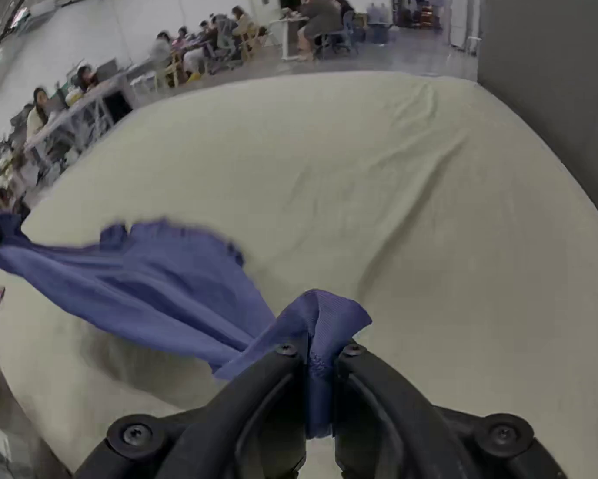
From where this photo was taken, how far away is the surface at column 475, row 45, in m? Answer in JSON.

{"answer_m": 3.383}

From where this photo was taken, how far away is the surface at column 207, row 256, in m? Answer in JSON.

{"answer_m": 0.341}

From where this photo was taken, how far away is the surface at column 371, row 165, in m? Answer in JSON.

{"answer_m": 0.452}

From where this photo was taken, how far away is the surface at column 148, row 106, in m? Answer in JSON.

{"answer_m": 1.222}

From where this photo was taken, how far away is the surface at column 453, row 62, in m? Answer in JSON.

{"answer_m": 3.076}

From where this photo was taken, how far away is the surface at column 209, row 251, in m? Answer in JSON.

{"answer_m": 0.349}

